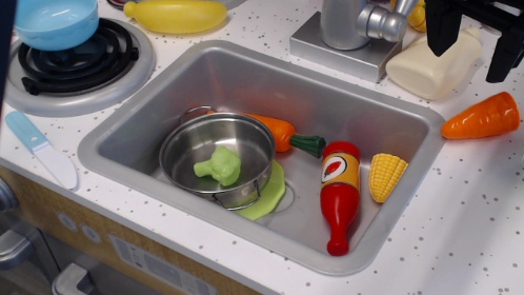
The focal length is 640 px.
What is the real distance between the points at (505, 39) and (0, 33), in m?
0.343
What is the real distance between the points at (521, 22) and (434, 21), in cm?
6.4
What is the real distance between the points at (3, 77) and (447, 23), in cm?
36.6
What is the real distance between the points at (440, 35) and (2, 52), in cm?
36.3
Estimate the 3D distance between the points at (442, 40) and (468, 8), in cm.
4.0
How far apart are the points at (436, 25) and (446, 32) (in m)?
0.020
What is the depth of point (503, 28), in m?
0.429
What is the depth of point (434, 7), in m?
0.451
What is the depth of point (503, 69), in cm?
44.4
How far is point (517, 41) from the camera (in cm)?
42.2
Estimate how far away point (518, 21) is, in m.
0.422
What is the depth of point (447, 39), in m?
0.486
